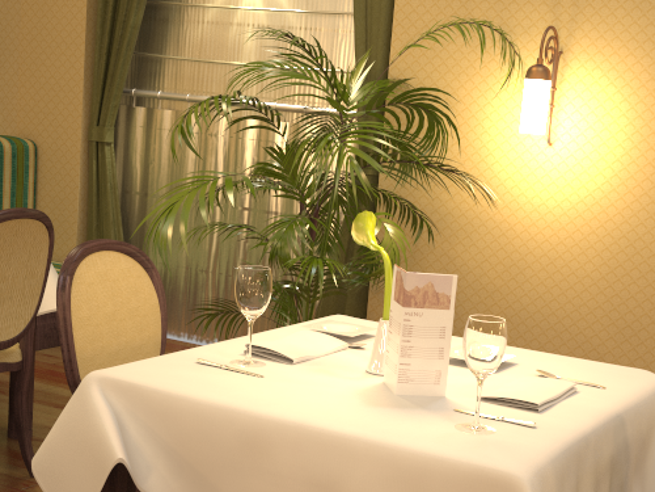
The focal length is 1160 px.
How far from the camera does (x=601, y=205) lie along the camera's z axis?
5138 millimetres

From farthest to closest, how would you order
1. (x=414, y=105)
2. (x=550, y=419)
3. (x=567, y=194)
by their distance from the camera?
(x=567, y=194) → (x=414, y=105) → (x=550, y=419)

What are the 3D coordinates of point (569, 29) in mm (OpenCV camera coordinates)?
(1074, -958, 5166)

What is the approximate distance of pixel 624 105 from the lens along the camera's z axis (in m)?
5.06

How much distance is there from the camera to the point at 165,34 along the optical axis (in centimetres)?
655

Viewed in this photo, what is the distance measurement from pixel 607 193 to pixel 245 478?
10.5ft

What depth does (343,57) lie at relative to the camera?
6.01 m

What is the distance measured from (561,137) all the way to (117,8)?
2641mm

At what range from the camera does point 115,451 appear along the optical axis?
7.70 feet

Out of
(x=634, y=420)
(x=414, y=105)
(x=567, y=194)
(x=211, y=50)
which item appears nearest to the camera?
(x=634, y=420)

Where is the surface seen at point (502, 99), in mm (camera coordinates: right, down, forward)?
(804, -672, 5343)

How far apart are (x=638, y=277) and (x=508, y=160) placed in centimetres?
80

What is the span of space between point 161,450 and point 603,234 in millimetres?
3161

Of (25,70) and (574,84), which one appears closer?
(574,84)

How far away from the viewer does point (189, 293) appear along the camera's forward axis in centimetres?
652

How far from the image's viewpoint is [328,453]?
224 centimetres

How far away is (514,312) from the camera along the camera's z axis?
17.6 ft

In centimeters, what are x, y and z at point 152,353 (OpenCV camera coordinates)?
(-49, 31, 331)

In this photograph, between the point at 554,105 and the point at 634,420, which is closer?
the point at 634,420

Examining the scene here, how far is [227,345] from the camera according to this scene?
291 cm

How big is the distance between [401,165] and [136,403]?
2.91m

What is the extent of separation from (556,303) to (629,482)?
2680mm

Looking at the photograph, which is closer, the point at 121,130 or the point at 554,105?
the point at 554,105
